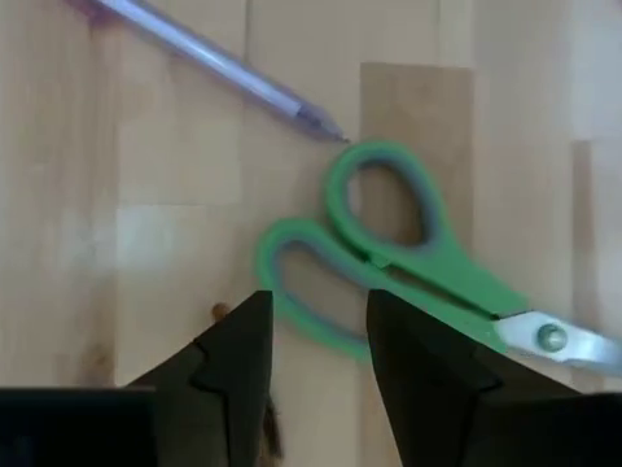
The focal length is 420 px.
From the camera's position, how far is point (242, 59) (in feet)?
0.514

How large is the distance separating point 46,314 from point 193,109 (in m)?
0.090

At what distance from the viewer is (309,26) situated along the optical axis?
0.533 feet

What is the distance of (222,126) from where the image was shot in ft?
0.506

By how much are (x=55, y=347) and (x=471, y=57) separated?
0.194 m

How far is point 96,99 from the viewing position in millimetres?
146

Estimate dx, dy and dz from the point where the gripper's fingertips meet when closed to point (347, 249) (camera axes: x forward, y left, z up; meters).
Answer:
(0.049, -0.010, 0.014)

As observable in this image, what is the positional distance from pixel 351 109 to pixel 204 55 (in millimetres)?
59

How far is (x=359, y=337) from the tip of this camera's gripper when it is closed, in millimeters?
55

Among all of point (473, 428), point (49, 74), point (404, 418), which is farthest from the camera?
point (49, 74)

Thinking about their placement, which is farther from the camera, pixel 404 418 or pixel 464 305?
pixel 464 305

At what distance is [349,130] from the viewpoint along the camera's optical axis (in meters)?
0.164

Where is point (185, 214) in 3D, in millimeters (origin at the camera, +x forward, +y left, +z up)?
(150, 46, 7)

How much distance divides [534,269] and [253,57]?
14.1 cm

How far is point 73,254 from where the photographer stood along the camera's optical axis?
0.466ft

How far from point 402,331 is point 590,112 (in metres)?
0.161

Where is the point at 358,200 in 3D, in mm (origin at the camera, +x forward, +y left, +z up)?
(164, -18, 13)

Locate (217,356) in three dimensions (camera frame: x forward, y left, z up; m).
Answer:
(0.069, 0.016, -0.020)

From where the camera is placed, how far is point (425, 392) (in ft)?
0.242

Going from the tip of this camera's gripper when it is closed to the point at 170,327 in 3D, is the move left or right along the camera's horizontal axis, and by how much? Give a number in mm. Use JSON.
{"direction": "left", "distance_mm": 54}

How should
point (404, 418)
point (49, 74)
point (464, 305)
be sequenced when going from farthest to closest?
point (464, 305) > point (49, 74) > point (404, 418)

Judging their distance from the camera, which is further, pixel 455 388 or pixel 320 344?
pixel 320 344

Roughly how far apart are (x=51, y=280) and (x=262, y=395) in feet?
0.327

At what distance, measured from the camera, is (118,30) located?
14.8 centimetres

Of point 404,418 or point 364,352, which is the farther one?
point 364,352

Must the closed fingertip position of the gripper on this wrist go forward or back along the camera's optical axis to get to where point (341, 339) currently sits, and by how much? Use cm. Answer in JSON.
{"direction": "forward", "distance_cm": 4.5}

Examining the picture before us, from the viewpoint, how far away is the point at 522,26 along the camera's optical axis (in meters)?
0.181
